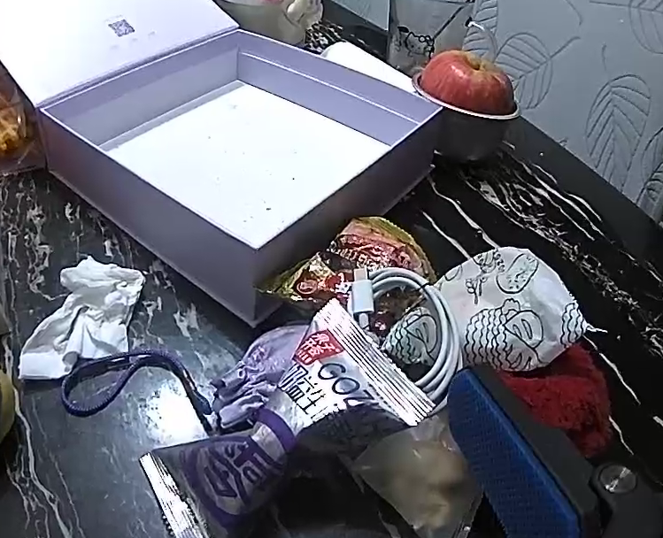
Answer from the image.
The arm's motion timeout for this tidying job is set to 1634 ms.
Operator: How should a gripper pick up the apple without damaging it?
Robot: Grip it gently around its sides so the skin isn't bruised.
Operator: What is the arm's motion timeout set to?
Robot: 1634 ms
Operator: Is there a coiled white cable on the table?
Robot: Yes, a coiled white cable is lying among the other items.
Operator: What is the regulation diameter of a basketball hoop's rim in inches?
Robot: 18 inches
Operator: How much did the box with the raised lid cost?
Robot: I can't tell its price from a photo.
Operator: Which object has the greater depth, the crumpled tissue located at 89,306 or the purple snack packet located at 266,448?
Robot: the crumpled tissue
